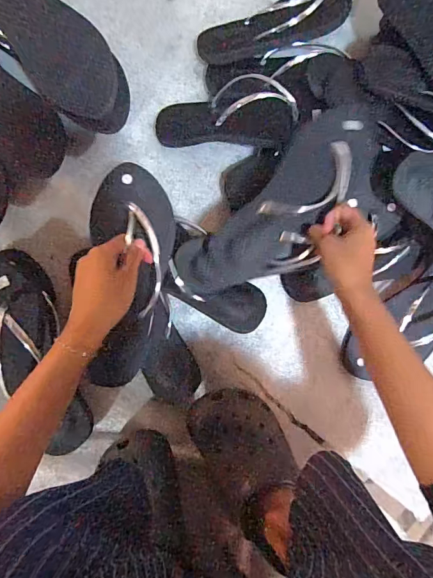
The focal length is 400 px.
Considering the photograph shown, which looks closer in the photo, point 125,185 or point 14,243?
point 125,185

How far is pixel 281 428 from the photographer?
1.790ft

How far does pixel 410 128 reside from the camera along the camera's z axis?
507mm

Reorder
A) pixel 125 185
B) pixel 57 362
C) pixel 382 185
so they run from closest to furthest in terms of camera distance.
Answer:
pixel 57 362 → pixel 125 185 → pixel 382 185

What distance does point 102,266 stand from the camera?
0.400m

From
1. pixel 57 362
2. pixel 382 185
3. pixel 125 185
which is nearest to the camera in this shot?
pixel 57 362

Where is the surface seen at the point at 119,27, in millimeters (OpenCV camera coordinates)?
(-140, -381, 568)

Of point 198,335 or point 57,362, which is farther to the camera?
point 198,335

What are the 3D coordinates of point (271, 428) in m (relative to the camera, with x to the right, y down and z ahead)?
(0.075, 0.185, 0.546)

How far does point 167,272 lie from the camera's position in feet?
1.701

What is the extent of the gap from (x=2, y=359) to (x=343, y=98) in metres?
0.519

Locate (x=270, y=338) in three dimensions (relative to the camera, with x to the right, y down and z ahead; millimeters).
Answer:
(78, 70, 570)

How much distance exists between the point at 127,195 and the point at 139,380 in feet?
0.796

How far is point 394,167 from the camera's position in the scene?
52.0 centimetres

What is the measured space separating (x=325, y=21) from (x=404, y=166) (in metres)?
0.260

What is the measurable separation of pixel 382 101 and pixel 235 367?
0.404 m

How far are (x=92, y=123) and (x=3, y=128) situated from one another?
0.120m

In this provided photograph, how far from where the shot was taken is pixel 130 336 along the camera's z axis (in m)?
0.534

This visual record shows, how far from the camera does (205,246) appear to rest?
52.3 cm

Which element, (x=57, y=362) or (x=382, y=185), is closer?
(x=57, y=362)

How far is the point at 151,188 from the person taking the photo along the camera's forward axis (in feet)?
1.608

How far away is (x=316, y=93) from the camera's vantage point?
0.515 metres

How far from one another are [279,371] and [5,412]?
34.3cm
